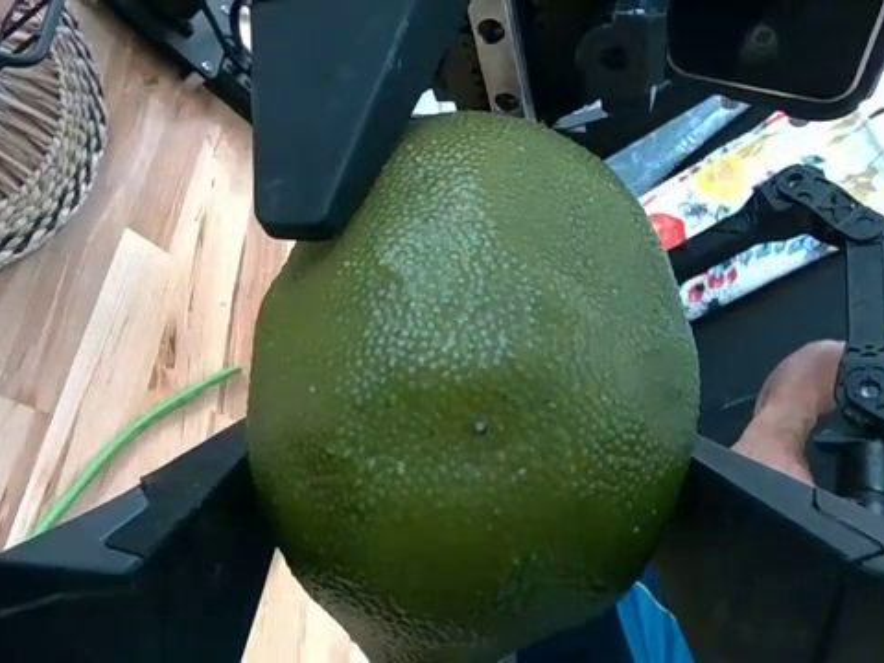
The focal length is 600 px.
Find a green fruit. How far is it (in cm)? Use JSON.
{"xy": [476, 380], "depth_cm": 7.1}
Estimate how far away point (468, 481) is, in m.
0.071
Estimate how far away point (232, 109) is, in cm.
54.2
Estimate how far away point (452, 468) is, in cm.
7.1
